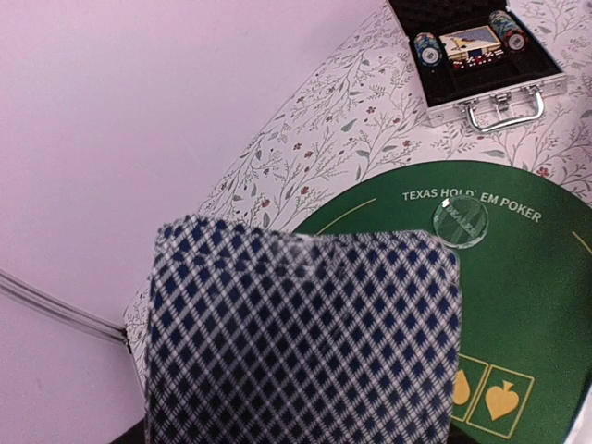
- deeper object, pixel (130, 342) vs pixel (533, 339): pixel (130, 342)
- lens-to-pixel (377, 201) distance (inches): 15.0
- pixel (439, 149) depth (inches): 14.4
